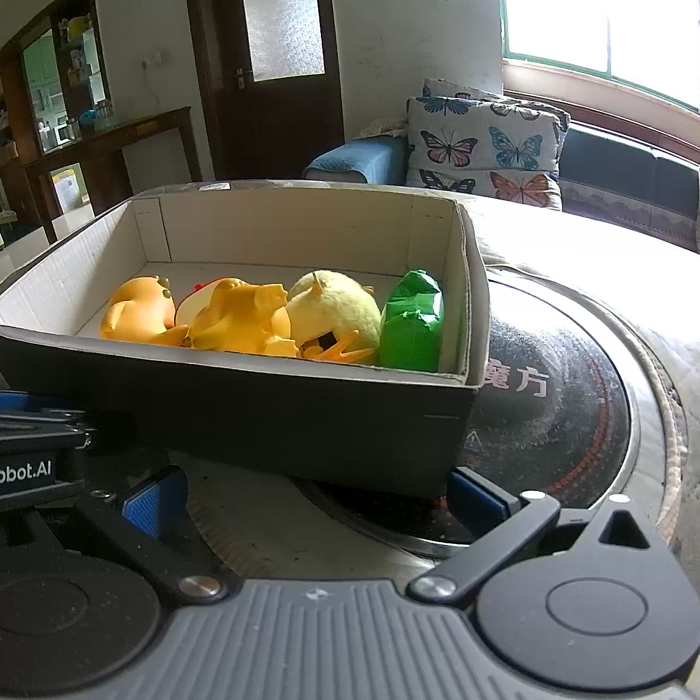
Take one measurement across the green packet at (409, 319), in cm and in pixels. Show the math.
Physical span ~ 2.5 cm
Endpoints: (381, 316), (443, 323)
Apparent span = sqrt((443 - 381)**2 + (323 - 316)**2) = 62 px
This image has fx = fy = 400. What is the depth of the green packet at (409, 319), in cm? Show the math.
Depth = focal length * physical span / apparent span = 400 * 2.5 / 62 = 16.1 cm
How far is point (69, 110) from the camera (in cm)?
221.3
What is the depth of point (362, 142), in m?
1.30
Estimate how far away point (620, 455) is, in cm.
16.6
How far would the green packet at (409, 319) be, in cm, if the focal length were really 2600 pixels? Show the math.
Depth = focal length * physical span / apparent span = 2600 * 2.5 / 62 = 104.8 cm
